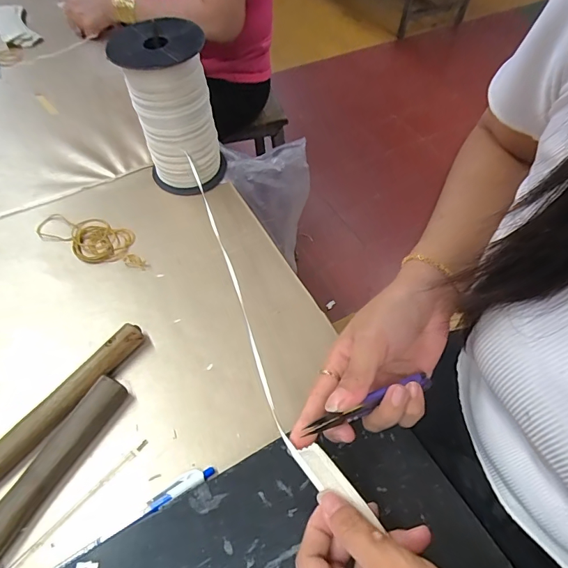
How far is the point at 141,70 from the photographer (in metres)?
0.39

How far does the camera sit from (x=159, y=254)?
469 millimetres

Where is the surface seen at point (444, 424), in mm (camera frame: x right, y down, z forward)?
(145, 128, 374)

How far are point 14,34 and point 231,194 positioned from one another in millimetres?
560

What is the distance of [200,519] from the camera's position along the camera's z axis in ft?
0.98

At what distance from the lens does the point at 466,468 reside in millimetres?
340

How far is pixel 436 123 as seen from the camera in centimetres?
202.7

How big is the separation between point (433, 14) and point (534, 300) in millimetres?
2680

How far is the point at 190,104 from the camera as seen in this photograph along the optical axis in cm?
44.1

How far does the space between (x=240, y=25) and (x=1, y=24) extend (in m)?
0.43

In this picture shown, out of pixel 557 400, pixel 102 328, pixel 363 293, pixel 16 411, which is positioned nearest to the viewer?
pixel 557 400

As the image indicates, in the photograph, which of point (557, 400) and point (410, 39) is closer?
point (557, 400)

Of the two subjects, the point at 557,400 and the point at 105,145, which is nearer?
the point at 557,400

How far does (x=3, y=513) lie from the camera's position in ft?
0.99

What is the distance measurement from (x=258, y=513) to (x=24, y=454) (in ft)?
0.65

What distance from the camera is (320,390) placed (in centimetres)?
29.8

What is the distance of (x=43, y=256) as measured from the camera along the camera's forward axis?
0.47 metres

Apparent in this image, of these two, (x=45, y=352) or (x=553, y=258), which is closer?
(x=553, y=258)

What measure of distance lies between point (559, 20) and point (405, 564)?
0.30 metres

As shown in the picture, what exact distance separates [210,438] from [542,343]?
0.27 metres

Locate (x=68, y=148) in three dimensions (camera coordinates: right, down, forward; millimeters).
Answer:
(-299, -188, 573)

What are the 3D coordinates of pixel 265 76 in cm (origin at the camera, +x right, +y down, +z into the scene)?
(-4.1, -46.3, 92.1)

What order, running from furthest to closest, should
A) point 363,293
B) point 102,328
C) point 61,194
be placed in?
point 363,293
point 61,194
point 102,328
